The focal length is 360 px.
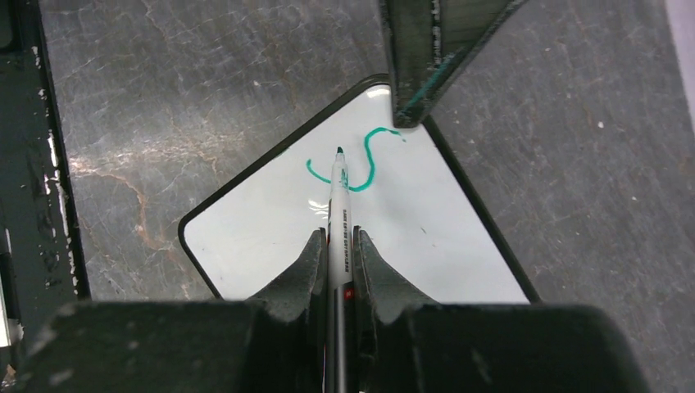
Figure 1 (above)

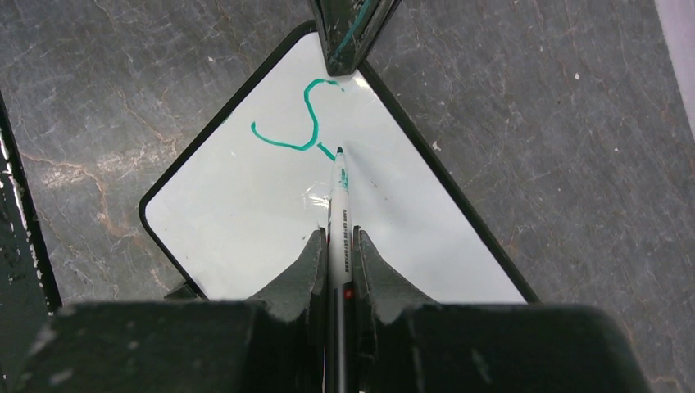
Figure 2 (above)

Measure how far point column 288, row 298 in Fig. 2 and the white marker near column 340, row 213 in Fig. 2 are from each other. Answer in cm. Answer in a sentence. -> It comes to 7.2 cm.
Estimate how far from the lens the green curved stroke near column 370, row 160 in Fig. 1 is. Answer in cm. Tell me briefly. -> Around 20.2 cm.
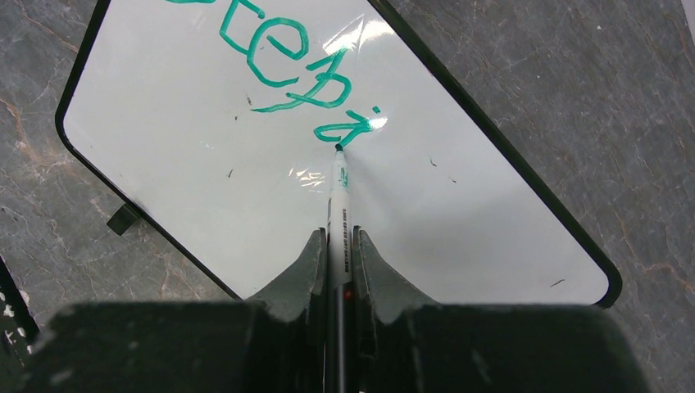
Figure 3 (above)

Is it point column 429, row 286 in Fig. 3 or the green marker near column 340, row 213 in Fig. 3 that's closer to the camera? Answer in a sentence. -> The green marker near column 340, row 213 in Fig. 3 is closest.
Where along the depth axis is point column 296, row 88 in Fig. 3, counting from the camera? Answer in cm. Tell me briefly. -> 17.6 cm.
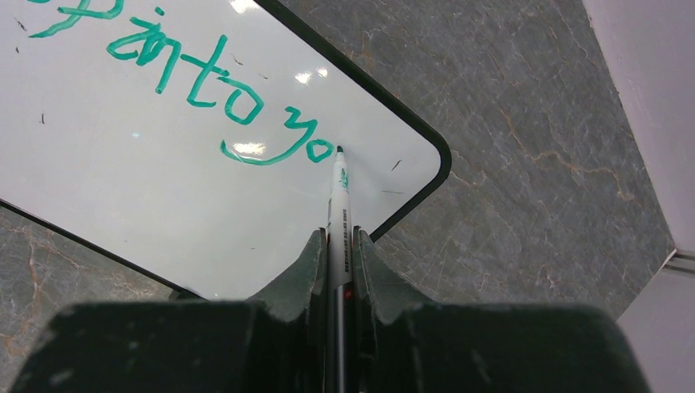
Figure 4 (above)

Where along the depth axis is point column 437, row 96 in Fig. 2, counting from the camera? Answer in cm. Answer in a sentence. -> Its depth is about 36.3 cm.
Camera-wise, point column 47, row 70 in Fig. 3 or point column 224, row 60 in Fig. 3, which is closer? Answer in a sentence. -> Point column 224, row 60 in Fig. 3 is the nearer one.
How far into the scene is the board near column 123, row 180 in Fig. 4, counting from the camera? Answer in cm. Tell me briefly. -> Maybe 20.9 cm.
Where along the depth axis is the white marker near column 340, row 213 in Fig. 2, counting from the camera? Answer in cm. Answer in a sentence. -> That's 14.9 cm.
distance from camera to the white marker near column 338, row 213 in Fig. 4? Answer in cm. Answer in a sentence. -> I'd estimate 14.8 cm.
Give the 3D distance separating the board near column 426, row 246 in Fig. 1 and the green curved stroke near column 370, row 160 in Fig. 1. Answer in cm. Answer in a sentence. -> I'd say 5.9 cm.
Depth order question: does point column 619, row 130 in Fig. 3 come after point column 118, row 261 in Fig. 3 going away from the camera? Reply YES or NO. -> YES
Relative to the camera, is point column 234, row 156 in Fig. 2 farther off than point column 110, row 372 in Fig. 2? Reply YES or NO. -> YES
